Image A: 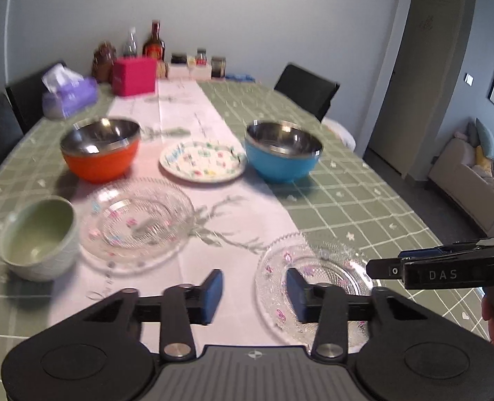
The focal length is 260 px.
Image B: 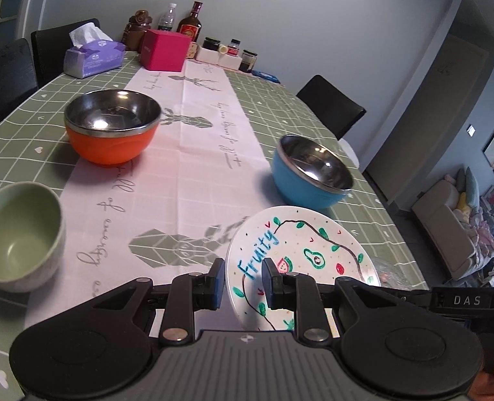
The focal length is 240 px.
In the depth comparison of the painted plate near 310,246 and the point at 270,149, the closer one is the painted plate near 310,246.
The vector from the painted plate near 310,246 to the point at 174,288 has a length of 0.144 metres.
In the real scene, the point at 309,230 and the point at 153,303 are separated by 0.158 metres, point to point.
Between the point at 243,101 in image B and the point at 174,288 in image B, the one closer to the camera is the point at 174,288 in image B.
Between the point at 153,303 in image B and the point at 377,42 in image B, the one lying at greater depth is the point at 377,42 in image B.
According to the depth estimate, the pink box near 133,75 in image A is 0.678 metres from the camera.
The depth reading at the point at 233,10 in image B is 0.805 metres.
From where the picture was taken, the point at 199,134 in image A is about 0.532 metres away.
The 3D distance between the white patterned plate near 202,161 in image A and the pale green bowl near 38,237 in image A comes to 0.286 metres.
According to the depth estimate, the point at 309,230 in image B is 0.211 metres from the camera.
